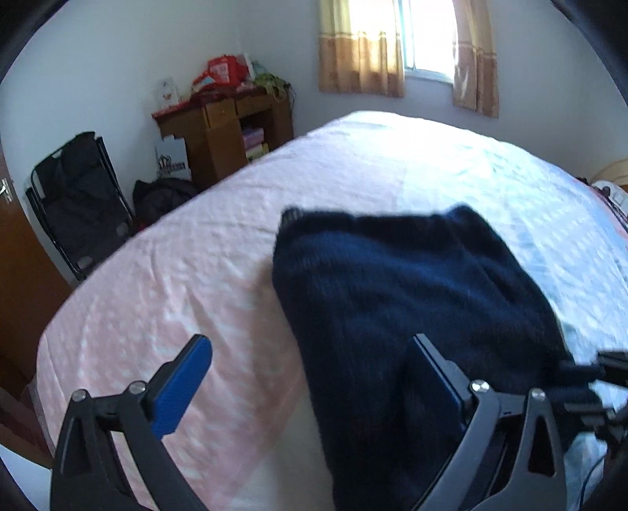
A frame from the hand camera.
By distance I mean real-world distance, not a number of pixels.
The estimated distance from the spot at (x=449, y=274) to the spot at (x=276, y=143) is 85.9 in.
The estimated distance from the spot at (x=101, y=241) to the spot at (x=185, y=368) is 63.2 in.
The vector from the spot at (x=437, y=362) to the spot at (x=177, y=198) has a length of 65.0 in.
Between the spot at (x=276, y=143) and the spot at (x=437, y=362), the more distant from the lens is the spot at (x=276, y=143).
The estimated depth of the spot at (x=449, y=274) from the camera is 6.5 in.
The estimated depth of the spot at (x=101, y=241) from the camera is 42.8 in.
